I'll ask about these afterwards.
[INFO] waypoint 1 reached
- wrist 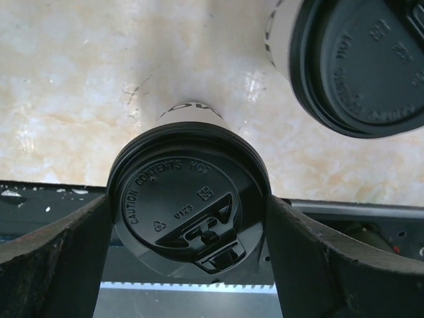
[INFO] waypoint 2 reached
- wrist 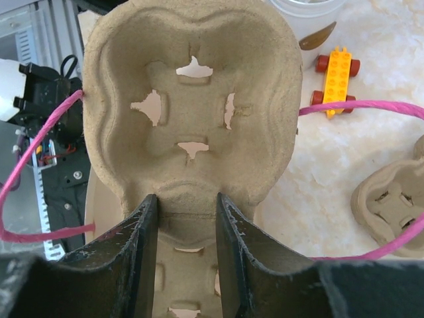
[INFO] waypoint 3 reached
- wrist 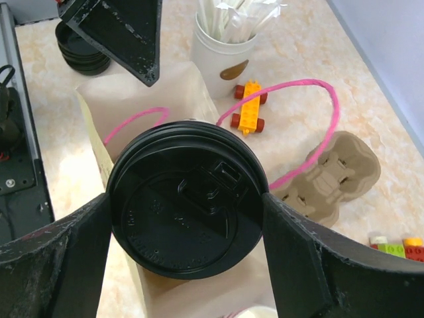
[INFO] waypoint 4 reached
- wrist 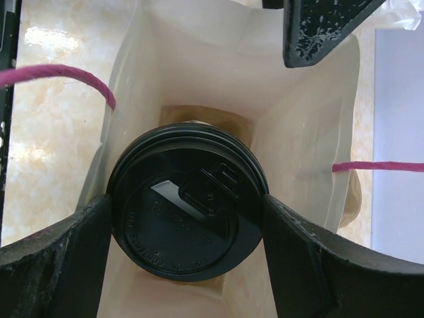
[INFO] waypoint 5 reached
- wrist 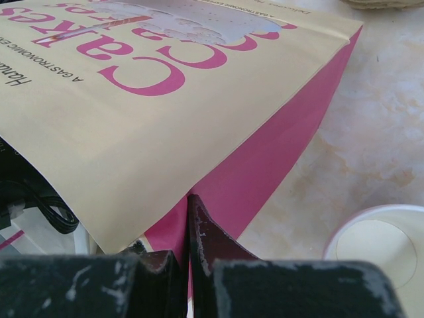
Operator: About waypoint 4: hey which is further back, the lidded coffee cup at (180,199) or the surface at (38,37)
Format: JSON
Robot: {"result": "surface at (38,37)"}
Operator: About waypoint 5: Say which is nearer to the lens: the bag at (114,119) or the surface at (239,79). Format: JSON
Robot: {"result": "bag at (114,119)"}
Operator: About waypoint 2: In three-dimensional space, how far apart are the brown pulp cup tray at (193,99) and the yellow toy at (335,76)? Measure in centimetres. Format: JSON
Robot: {"result_cm": 35.5}
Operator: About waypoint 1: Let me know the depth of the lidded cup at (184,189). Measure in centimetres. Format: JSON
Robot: {"result_cm": 13.3}
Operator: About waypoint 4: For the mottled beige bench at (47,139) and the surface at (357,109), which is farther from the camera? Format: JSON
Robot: {"result": "surface at (357,109)"}
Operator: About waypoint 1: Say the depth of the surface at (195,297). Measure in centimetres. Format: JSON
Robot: {"result_cm": 33.9}
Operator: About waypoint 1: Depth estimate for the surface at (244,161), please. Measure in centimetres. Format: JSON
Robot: {"result_cm": 13.4}
